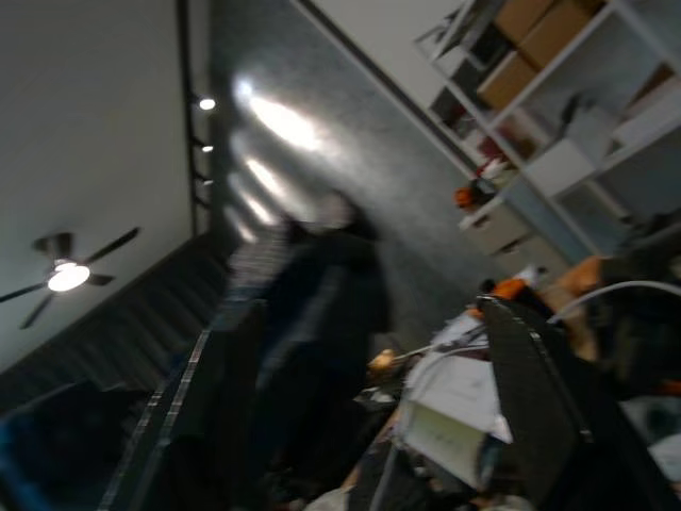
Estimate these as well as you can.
Estimate depth: the point at 635,311. Round it.
approx. 29 cm
Seen from the camera, which is farther off, the point at 542,332 or the point at 592,109?
the point at 592,109
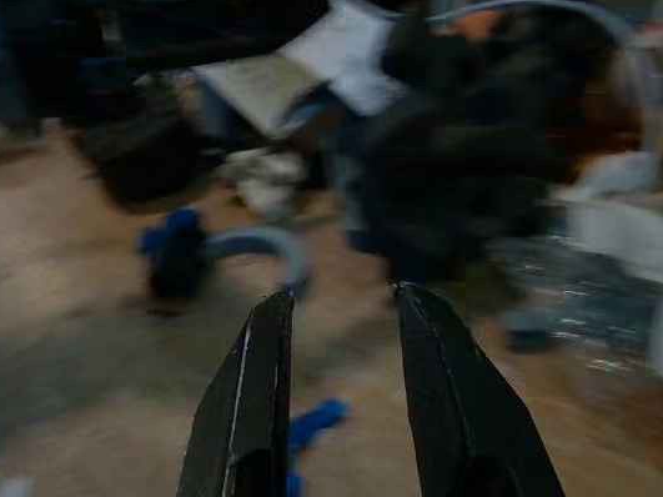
Estimate depth: the point at 16,382. Round it.
approx. 20 cm
Seen from the camera, which is farther off, the point at 513,402 or the point at 172,186?
the point at 172,186
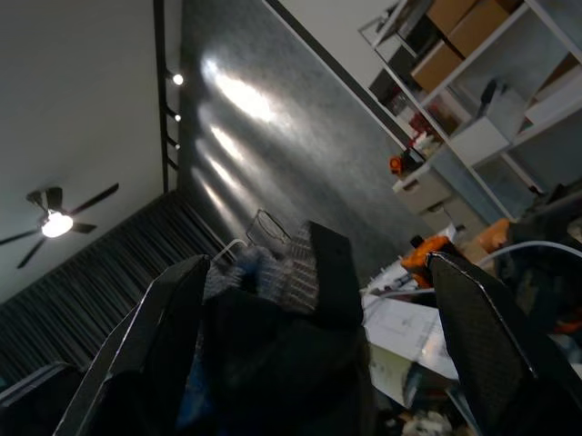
Estimate depth: the point at 330,371. Round it.
approx. 10 cm
Seen from the camera, which is farther off, the point at 442,266 or the point at 417,241?
the point at 417,241
